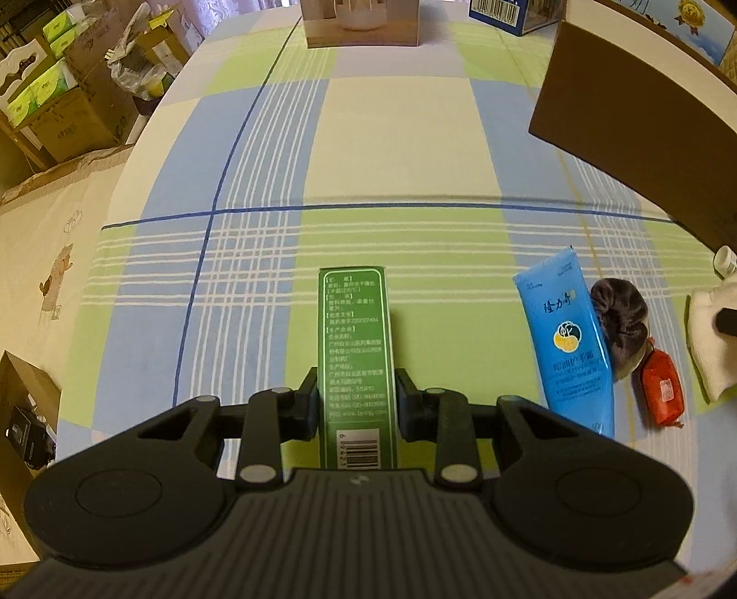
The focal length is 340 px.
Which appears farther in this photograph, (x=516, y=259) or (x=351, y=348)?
(x=516, y=259)

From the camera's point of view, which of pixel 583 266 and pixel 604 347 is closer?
pixel 604 347

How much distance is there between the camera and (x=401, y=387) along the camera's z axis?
121 millimetres

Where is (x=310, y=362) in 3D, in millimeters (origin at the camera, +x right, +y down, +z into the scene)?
(-28, 40, 194)

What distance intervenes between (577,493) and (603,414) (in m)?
0.129

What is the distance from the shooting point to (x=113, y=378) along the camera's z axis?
0.632 ft

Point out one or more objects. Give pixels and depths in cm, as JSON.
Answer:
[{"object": "blue tube", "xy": [564, 341], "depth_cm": 17.1}, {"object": "checked tablecloth", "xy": [406, 152], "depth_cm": 25.5}, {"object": "green carton", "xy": [355, 355], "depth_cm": 12.8}]

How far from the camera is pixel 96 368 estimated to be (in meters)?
0.196

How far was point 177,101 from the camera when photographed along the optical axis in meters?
0.318

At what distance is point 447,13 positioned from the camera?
1.249 ft

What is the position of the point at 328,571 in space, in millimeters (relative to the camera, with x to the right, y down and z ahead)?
(-5, 41, 38)

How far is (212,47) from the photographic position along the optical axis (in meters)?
0.373

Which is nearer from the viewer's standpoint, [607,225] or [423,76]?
[607,225]

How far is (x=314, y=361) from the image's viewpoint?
0.636 ft

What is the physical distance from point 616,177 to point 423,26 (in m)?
0.319

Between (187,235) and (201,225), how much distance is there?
0.042ft

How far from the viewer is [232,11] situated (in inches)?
38.91

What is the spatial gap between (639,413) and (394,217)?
0.717 feet
